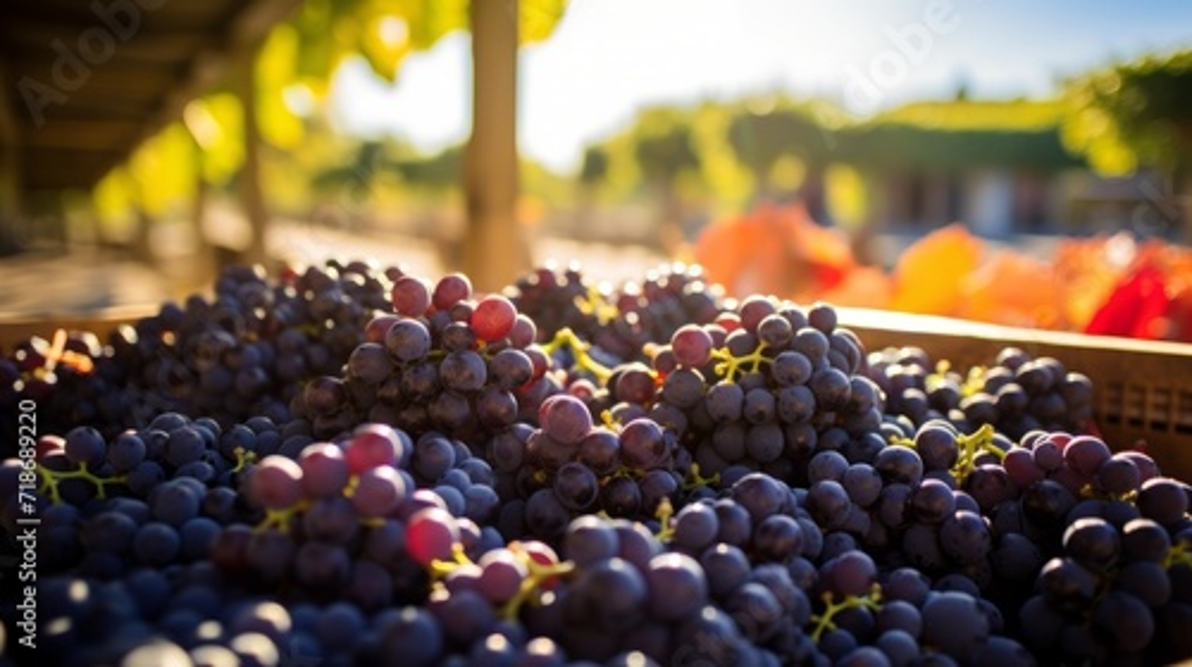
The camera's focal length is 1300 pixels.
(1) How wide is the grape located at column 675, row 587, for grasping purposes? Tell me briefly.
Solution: roughly 1.6 centimeters
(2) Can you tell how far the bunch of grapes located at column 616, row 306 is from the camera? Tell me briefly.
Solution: The depth is 58.5 centimeters.
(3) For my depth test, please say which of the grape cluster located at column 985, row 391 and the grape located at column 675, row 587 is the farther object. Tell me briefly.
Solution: The grape cluster, by depth.
